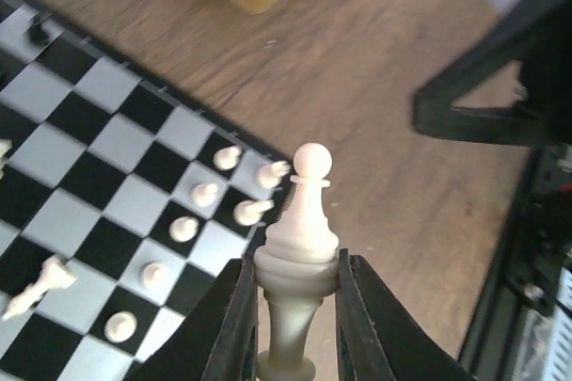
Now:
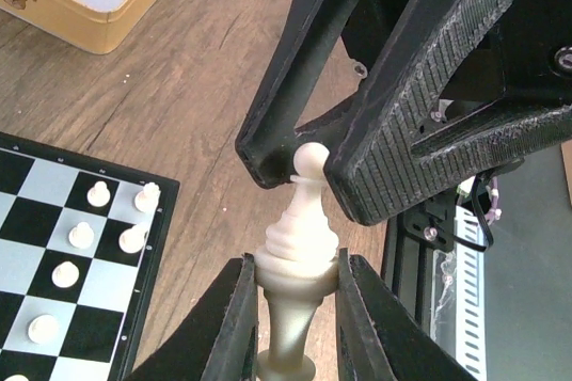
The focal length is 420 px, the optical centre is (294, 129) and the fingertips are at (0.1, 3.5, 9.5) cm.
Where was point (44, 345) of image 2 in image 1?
[152, 291]
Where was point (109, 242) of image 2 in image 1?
[226, 208]
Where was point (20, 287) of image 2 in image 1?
[142, 229]
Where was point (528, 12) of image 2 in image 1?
out of view
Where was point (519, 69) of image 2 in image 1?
out of view
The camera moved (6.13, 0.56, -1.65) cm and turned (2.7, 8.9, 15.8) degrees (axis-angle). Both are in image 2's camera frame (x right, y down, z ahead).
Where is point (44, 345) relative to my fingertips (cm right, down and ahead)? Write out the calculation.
In image 1: (152, 291)
Lens distortion: small
Corrected for the turn = (152, 291) rotated by (-2.7, -8.9, -15.8) degrees = (130, 369)
Disparity in x = 130 - 44 = 86 px
Pixels from centre = 130 - 294 = -164 px
Depth = (focal length * move right - pixels from centre * move ahead) / disparity = (420 * 6.13 - (-164) * (-1.65)) / 86 = (2574.6 - 270.6) / 86 = 2304 / 86 = 26.8 cm
Right of the camera ~ -16.3 cm
Down from the camera ~ 14.0 cm
From the fingertips = (right, down, depth) - fingertips = (-16.3, 14.0, 26.8) - (0.1, 3.5, 9.5) = (-16.4, 10.5, 17.3) cm
Would the fingertips close on that exact spot? no
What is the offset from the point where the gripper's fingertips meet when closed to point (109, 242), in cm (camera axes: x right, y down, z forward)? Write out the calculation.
In image 1: (226, 208)
Lens distortion: small
Corrected for the turn = (226, 208) rotated by (-2.7, -8.9, -15.8) degrees = (185, 257)
Disparity in x = 185 - 109 = 76 px
Pixels from centre = 185 - 294 = -109 px
Depth = (focal length * move right - pixels from centre * move ahead) / disparity = (420 * 6.13 - (-109) * (-1.65)) / 76 = (2574.6 - 179.85) / 76 = 2394.75 / 76 = 31.5 cm
Right of the camera ~ -14.0 cm
Down from the camera ~ 8.6 cm
From the fingertips = (right, down, depth) - fingertips = (-14.0, 8.6, 31.5) - (0.1, 3.5, 9.5) = (-14.1, 5.1, 22.0) cm
Would the fingertips close on that exact spot? no
